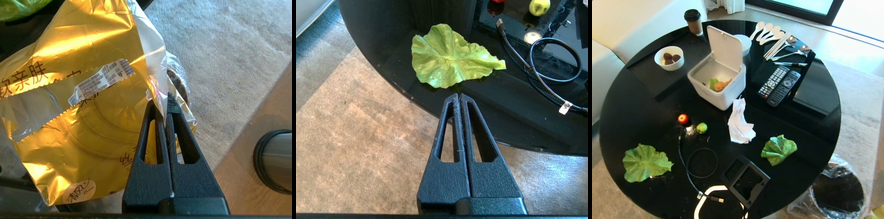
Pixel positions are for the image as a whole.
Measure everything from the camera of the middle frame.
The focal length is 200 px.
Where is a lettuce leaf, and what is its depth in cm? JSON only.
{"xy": [447, 58], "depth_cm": 34.5}
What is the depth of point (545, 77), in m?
0.331
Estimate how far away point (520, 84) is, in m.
0.335
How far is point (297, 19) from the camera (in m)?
0.756
